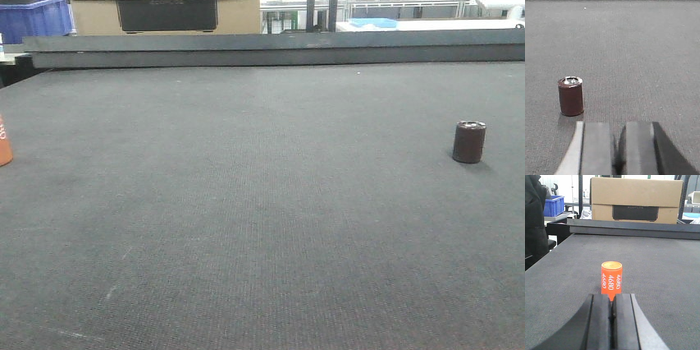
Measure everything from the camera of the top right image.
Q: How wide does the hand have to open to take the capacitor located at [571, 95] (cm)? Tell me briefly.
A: A gripper closing on the capacitor located at [571, 95] needs an opening of about 2.8 centimeters.
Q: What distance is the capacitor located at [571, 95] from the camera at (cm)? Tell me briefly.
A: The capacitor located at [571, 95] is at a depth of 38.6 centimeters.
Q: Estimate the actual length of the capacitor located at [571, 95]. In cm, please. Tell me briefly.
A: Lengthwise, the capacitor located at [571, 95] comes in at around 5.0 centimeters.
